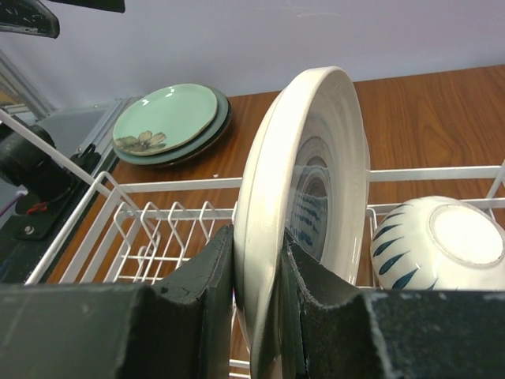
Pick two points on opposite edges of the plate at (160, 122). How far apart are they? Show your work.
Real size ≈ 19.7 cm
Opposite edges: (114, 143), (215, 96)
Size in pixels = √((215 − 114)² + (143 − 96)²) = 111 px
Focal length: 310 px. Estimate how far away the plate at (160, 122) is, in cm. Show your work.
Distance = focal length × real size / size in pixels = 310 × 19.7 / 111 = 55.0 cm
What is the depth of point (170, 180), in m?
0.520
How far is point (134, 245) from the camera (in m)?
0.447
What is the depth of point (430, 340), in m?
0.030
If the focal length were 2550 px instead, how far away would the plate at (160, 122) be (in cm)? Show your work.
Distance = focal length × real size / size in pixels = 2550 × 19.7 / 111 = 452.6 cm
